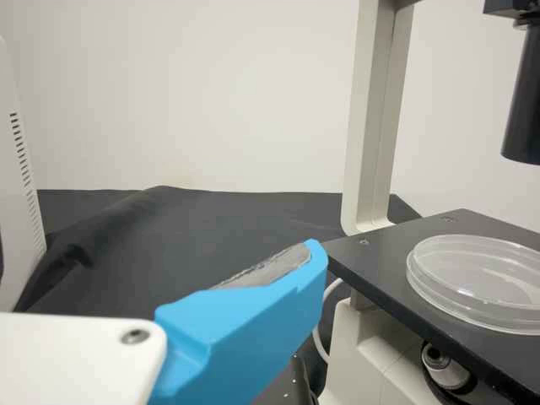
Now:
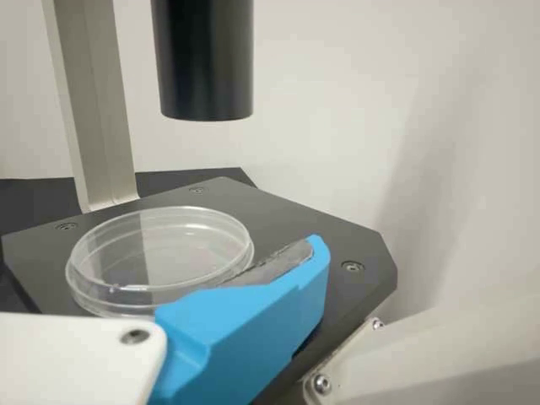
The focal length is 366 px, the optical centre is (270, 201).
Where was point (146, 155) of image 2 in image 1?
[318, 179]
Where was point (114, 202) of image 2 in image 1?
[374, 225]
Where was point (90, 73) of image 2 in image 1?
[379, 119]
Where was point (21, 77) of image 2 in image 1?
[230, 109]
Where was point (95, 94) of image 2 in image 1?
[378, 135]
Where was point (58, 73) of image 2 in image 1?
[355, 119]
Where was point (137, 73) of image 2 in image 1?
[322, 106]
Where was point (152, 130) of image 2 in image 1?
[327, 156]
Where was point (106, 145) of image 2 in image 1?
[376, 177]
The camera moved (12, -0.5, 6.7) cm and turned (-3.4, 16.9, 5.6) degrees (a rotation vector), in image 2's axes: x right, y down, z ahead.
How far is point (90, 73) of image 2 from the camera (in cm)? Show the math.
In image 1: (379, 119)
Lens distortion: small
With the camera's turn undone = (379, 119) rotated by (3.4, -16.9, -5.6) degrees = (260, 95)
Shift in x = 260 - 90 = 170 px
Pixels from centre = 260 - 270 = -10 px
Depth = (focal length · move right - pixels from centre · move ahead) / shift = (366 · 12 - (-10) · 6.7) / 170 = (4392 - (-67)) / 170 = 4459 / 170 = 26.2 cm
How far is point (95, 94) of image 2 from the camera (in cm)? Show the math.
In image 1: (378, 135)
Lens distortion: small
With the camera's turn undone = (378, 135) rotated by (3.4, -16.9, -5.6) degrees = (260, 110)
Shift in x = 260 - 95 = 165 px
Pixels from centre = 260 - 270 = -10 px
Depth = (focal length · move right - pixels from centre · move ahead) / shift = (366 · 12 - (-10) · 6.7) / 165 = (4392 - (-67)) / 165 = 4459 / 165 = 27.0 cm
